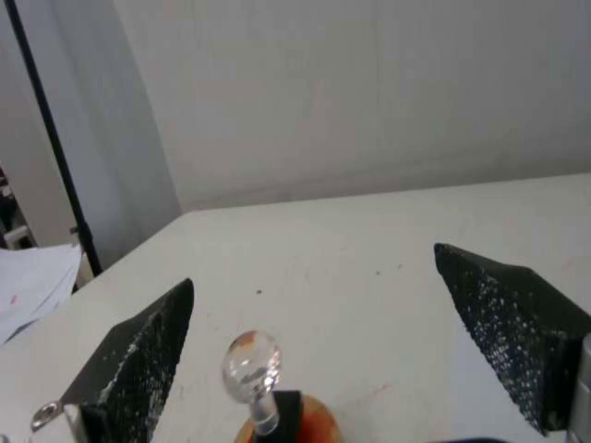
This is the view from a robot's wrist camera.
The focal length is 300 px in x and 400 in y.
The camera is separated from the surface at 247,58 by 47.0cm.
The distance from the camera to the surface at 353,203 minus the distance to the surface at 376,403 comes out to 25.0cm.
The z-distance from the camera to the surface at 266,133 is 50.0cm.
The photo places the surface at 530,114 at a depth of 33.7cm.
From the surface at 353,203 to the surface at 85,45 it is 65.7cm.
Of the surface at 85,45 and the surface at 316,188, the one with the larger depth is the surface at 85,45.
